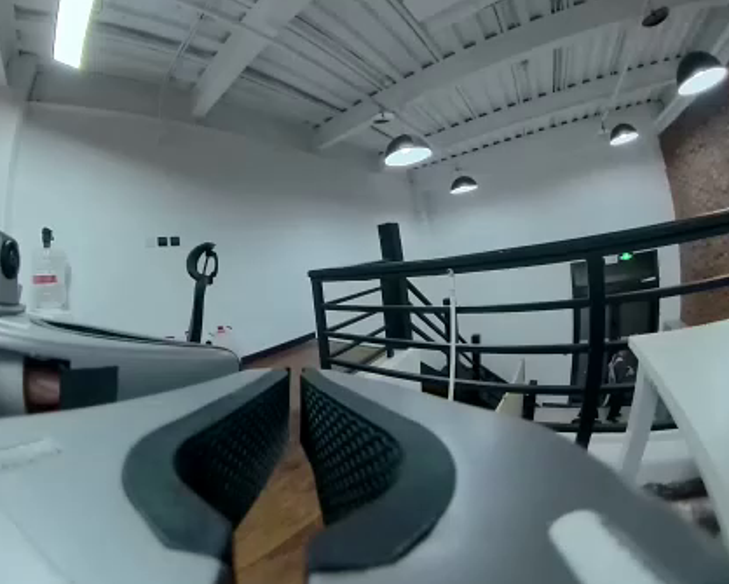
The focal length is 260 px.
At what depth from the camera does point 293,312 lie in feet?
10.552

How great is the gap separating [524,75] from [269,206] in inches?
151.02

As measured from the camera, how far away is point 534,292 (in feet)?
17.927

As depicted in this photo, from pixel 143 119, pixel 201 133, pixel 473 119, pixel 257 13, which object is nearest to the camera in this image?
pixel 257 13

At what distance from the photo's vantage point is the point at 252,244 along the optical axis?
2.688m

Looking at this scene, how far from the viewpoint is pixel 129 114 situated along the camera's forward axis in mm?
1421

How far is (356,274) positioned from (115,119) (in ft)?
8.374

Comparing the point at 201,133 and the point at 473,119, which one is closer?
the point at 201,133

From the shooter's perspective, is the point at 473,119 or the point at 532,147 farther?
the point at 532,147

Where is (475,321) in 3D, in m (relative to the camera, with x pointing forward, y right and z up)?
(6.193, 2.547, -0.716)

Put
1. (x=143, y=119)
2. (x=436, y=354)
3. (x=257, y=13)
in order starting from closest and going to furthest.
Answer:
(x=257, y=13), (x=143, y=119), (x=436, y=354)

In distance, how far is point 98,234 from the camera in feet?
4.714

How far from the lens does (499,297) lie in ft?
19.208

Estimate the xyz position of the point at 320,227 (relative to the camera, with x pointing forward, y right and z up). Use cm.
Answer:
(354.6, -60.0, 88.9)

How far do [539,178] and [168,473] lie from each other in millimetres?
6589

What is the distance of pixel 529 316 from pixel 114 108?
7475 mm

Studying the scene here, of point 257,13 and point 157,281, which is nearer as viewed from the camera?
point 257,13

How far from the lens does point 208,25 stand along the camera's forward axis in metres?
1.167

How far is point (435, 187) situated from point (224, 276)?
5.419 meters

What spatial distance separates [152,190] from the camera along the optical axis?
1767mm

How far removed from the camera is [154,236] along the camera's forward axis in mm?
1840

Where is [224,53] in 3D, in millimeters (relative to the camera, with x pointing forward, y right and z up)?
(1412, -1073, 1969)

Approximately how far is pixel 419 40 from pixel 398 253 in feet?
7.118
